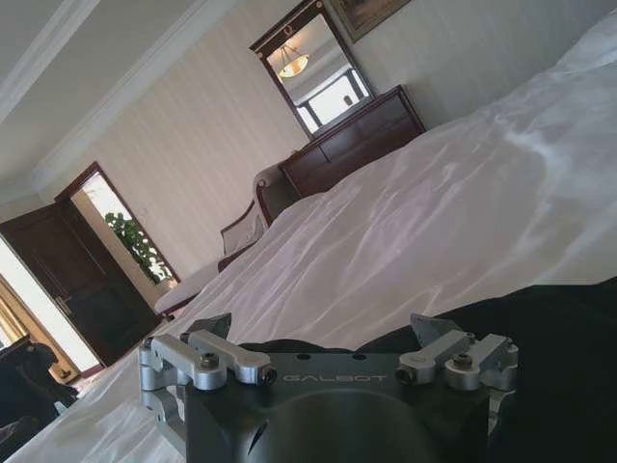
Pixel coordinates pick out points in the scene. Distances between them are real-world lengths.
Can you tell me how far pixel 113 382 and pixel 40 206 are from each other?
484.5 cm

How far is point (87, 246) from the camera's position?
15.012ft

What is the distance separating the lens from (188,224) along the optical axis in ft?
13.82

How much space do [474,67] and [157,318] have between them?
14.753 feet

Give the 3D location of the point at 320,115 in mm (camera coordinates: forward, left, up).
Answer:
(3372, -152, 1068)

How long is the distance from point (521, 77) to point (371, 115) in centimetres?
118.6

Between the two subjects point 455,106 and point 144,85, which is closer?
point 455,106

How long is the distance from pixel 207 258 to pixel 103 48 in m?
2.25

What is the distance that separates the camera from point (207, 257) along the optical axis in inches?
169.01

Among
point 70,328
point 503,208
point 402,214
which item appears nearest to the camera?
point 503,208

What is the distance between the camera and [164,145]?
3.96 metres

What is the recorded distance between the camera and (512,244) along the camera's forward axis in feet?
1.14

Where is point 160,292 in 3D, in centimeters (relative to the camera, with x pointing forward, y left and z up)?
(514.0, 194.6, -78.9)

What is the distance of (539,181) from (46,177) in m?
5.32

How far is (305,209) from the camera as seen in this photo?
1.45 metres

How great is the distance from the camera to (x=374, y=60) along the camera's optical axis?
3.11 m

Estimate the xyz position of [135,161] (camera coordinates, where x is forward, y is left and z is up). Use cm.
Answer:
(412.5, 184.0, 80.3)

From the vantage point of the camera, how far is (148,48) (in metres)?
3.47

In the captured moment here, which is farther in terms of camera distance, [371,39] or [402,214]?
[371,39]

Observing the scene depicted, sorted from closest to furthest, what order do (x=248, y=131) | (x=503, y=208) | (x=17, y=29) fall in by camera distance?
(x=503, y=208) < (x=17, y=29) < (x=248, y=131)

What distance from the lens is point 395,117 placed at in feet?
9.12

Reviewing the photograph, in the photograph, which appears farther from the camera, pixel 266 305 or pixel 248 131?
pixel 248 131

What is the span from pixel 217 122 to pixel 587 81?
341.7 cm
